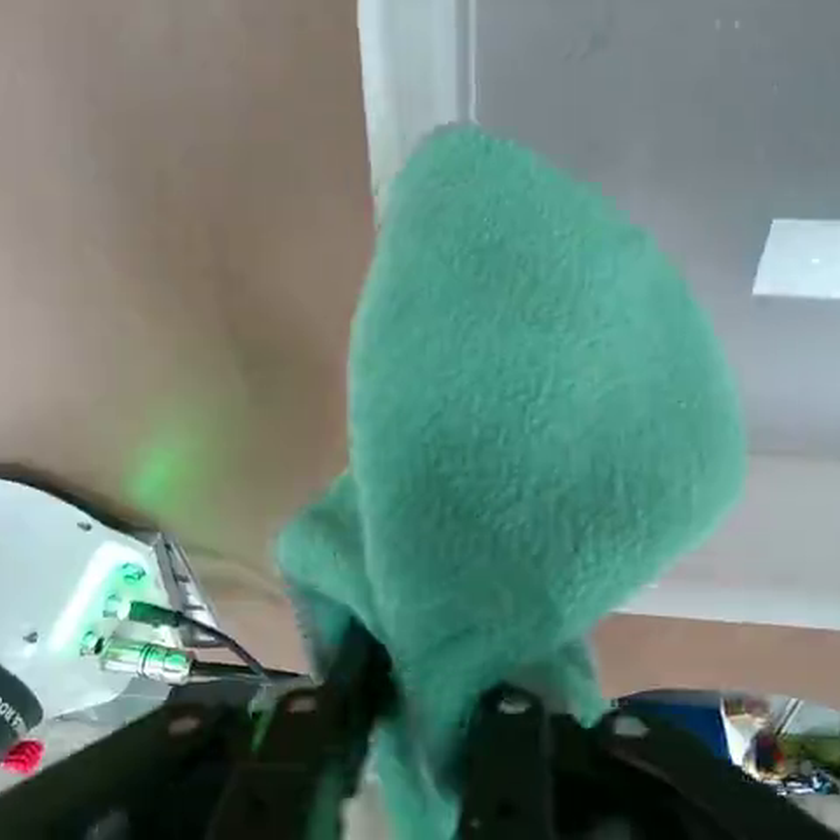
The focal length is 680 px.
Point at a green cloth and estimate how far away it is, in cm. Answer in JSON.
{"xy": [545, 429], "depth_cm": 13.5}
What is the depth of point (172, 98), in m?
0.278
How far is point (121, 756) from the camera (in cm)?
9.5
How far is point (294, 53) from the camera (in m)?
0.260
